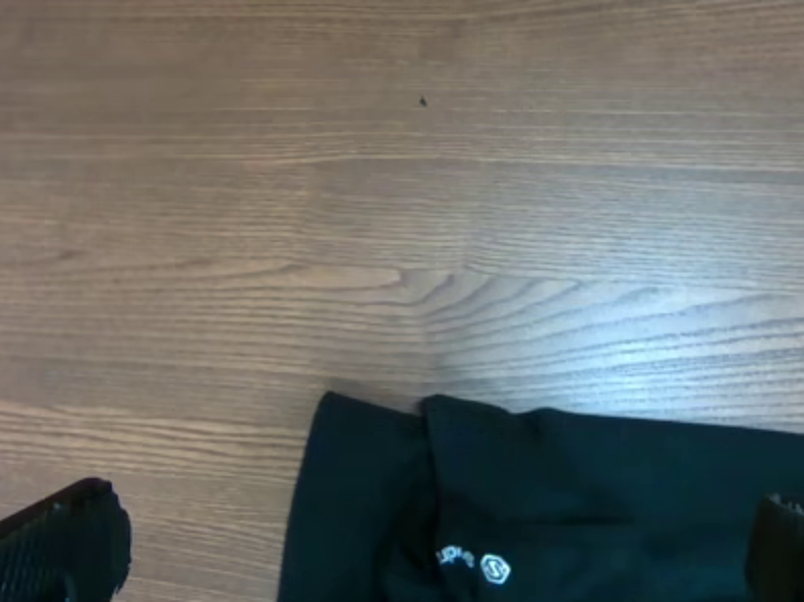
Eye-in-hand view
Which side of the fingers is the black garment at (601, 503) on, and how far over in mm? No need to be exact. Reply in plain English.
Should be 109 mm to the right.
How far away along the pointing direction is the black garment from the gripper fingertips in mm? No need to be exact. Reply in plain English.
Roughly 259 mm ahead of the tips.
